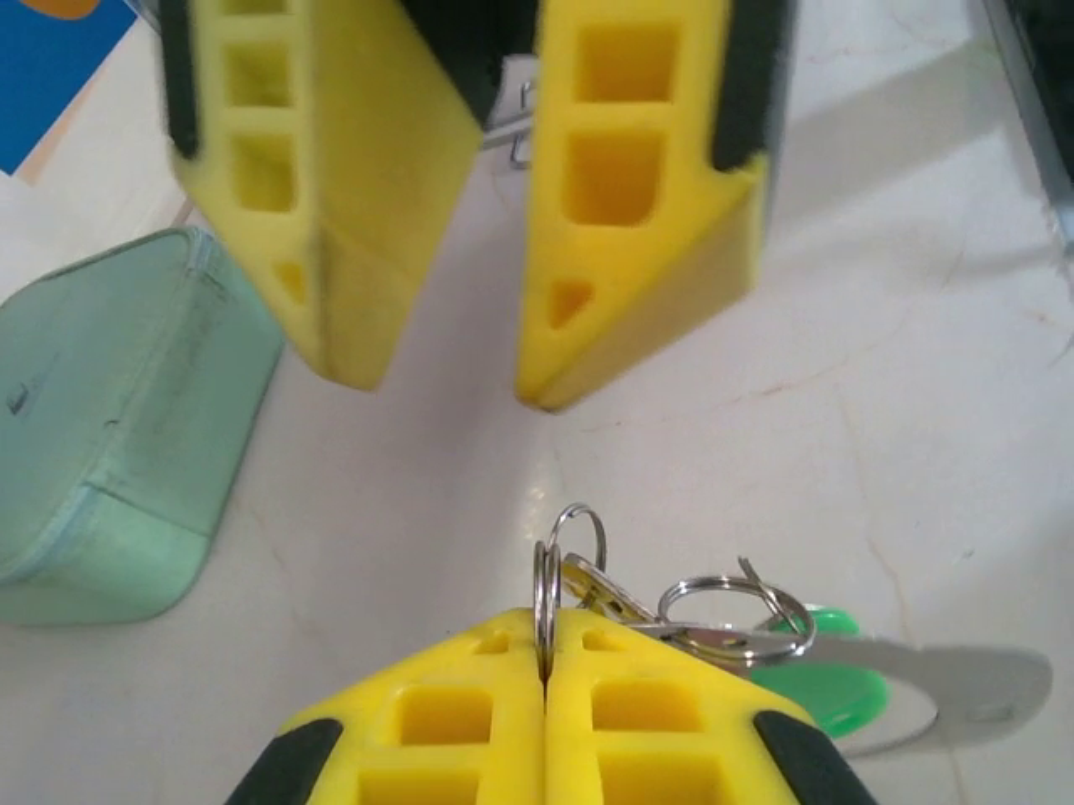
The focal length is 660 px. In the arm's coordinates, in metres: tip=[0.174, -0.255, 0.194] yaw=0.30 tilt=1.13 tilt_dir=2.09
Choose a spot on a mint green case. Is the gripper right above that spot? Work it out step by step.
Mint green case: pixel (140, 353)
Going straight down, the gripper lands at: (773, 781)
Error right in the picture ≈ -0.306 m
Error up in the picture ≈ 0.231 m
Picture right, in the arm's axes = (cos(yaw), sin(yaw)) = (cos(0.30), sin(0.30)) = (0.955, 0.296)
Picture up, in the arm's axes = (-sin(yaw), cos(yaw)) = (-0.296, 0.955)
Move = error right × picture right + error up × picture up = -0.306 × (0.955, 0.296) + 0.231 × (-0.296, 0.955) = (-0.361, 0.130) m
New position = tip + move = (0.174, -0.255) + (-0.361, 0.130) = (-0.187, -0.125) m
Length of the move = √((-0.361)² + 0.130²) = 0.384 m
Lined up (within 0.02 m)? 0.384 ≥ 0.02, so no
